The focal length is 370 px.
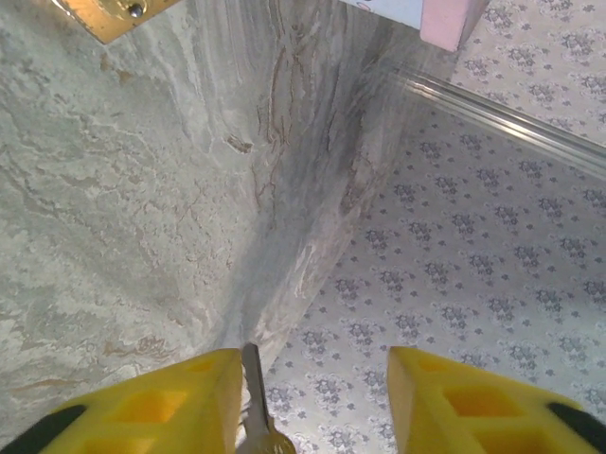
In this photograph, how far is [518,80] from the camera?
0.697 metres

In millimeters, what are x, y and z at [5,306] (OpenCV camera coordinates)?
(-93, 24, 113)

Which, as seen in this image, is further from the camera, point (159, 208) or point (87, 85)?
point (159, 208)

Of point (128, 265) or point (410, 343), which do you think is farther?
point (410, 343)

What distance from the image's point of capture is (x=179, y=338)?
0.237m

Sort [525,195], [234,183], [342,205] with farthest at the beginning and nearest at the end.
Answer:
[525,195] > [342,205] > [234,183]

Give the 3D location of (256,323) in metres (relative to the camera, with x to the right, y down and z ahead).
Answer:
(-0.052, 0.097, 0.378)

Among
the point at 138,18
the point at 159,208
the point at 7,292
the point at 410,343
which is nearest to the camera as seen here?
the point at 138,18

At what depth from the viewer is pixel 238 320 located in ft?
1.061

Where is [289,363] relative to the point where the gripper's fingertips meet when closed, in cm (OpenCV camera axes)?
(-3.5, 21.3, 58.3)

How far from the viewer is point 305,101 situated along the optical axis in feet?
0.728

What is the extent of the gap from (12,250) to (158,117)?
60mm

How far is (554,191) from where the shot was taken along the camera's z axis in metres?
0.734

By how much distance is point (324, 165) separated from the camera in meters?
0.314

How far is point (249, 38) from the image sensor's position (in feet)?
0.490

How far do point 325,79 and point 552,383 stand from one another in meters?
0.669

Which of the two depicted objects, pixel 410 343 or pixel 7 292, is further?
pixel 410 343

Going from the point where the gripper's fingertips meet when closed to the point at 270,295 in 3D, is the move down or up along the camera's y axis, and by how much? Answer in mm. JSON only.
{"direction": "down", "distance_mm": 33}

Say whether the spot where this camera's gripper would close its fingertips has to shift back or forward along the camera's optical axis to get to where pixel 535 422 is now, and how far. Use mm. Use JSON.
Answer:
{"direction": "back", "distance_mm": 35}

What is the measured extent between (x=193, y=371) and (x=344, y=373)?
0.635 metres

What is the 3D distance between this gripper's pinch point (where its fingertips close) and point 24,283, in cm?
9.4

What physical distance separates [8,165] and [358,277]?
656 millimetres

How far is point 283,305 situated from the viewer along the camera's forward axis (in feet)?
1.469

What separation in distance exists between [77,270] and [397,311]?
24.66 inches

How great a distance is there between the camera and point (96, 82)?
0.103 meters

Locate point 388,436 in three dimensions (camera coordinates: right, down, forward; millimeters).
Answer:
(137, 353, 622)

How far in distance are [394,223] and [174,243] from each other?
61.5 centimetres
